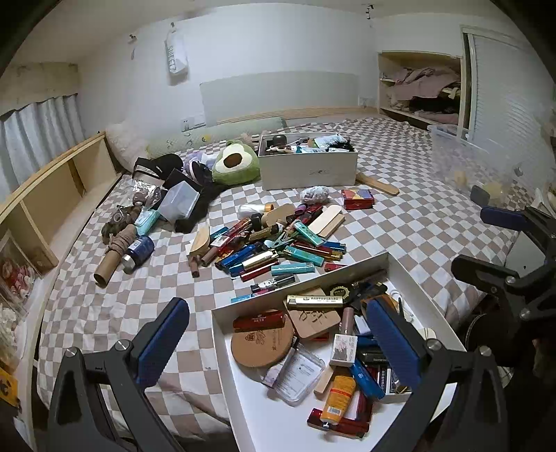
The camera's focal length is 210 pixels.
From the white tray @ (243, 389), how far is the white box @ (309, 168) in inches? Just the number.
23
Does the white tray @ (243, 389) or the avocado plush @ (236, 161) sit farther from the camera?
avocado plush
is the cardboard tube @ (111, 261) closer than 9in to the camera
no
